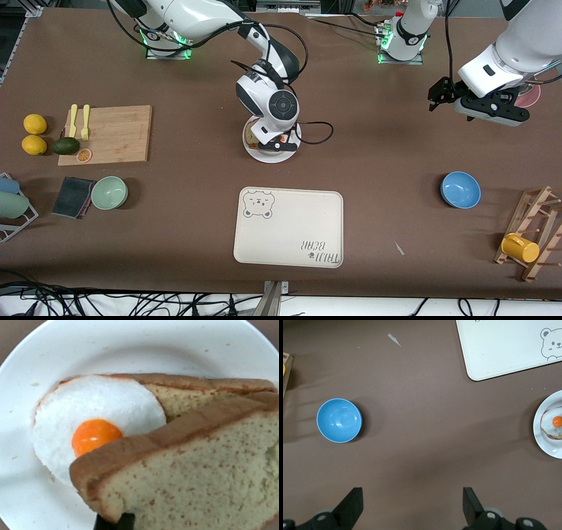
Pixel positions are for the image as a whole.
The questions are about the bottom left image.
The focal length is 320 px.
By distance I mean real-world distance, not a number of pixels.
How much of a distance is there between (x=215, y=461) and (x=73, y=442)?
3.72 inches

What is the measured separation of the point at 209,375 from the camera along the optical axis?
0.223 metres

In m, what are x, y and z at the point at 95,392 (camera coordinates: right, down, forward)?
(-0.028, -0.021, 0.205)

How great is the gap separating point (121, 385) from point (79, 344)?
0.037 meters

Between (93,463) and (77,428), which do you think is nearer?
(93,463)

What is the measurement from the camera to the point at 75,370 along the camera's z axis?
0.210m

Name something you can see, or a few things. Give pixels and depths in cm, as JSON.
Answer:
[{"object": "fried egg", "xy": [99, 419], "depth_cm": 20.7}]

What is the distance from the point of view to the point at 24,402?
8.21 inches

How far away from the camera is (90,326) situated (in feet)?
0.620

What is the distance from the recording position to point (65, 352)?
198mm

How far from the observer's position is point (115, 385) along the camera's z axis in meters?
0.205

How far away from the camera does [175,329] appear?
0.198m

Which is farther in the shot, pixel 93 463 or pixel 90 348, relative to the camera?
pixel 90 348

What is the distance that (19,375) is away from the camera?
196mm

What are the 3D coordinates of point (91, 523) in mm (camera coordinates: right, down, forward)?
(-40, 81, 267)

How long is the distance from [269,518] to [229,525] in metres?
0.033

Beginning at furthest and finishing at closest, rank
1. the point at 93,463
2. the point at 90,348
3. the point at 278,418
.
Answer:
the point at 90,348
the point at 278,418
the point at 93,463

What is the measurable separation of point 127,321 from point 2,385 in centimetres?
8.7
